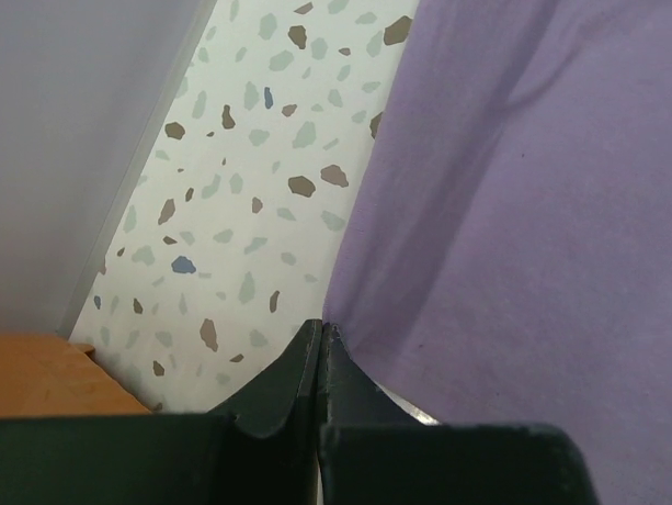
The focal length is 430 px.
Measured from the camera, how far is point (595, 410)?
19.8 centimetres

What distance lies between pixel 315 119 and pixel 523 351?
0.611ft

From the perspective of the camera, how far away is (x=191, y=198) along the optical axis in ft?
1.011

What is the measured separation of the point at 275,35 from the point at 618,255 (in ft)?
0.835

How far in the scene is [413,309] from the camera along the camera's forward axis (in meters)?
0.236

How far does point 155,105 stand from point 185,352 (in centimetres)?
19.1

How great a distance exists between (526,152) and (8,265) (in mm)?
354

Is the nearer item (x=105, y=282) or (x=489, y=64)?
(x=489, y=64)

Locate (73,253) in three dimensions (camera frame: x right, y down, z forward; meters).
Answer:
(-0.210, 0.001, 0.345)

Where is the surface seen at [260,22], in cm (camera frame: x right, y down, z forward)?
(-5.4, -16.3, 30.6)

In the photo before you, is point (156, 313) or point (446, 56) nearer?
point (446, 56)

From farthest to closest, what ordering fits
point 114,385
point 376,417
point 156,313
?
point 156,313, point 114,385, point 376,417

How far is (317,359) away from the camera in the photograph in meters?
0.106

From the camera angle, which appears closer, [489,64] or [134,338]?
[489,64]

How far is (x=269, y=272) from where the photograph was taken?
0.905 feet

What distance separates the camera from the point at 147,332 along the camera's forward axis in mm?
307

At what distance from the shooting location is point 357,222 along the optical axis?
0.246m

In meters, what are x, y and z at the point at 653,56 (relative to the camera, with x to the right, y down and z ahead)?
(0.159, -0.098, 0.209)

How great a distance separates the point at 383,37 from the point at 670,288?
8.29 inches

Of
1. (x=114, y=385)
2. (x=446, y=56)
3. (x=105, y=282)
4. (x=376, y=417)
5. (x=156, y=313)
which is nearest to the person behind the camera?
(x=376, y=417)

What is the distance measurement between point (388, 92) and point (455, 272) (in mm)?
117

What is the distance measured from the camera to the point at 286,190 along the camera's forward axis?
279 millimetres

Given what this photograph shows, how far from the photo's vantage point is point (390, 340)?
9.36 inches
